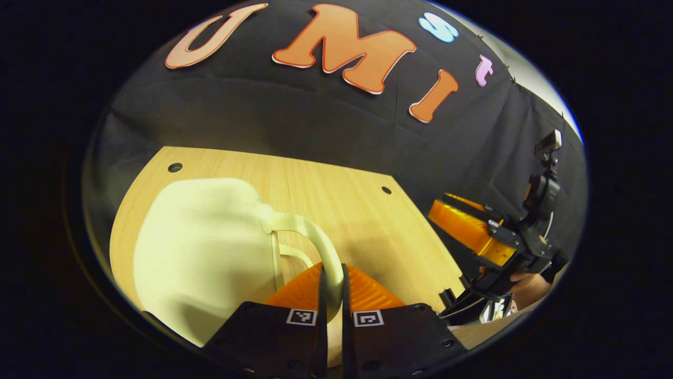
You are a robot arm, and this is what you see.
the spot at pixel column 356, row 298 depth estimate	8.5 centimetres
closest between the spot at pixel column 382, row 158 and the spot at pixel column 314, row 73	the spot at pixel column 314, row 73
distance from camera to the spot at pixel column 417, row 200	84.2 centimetres
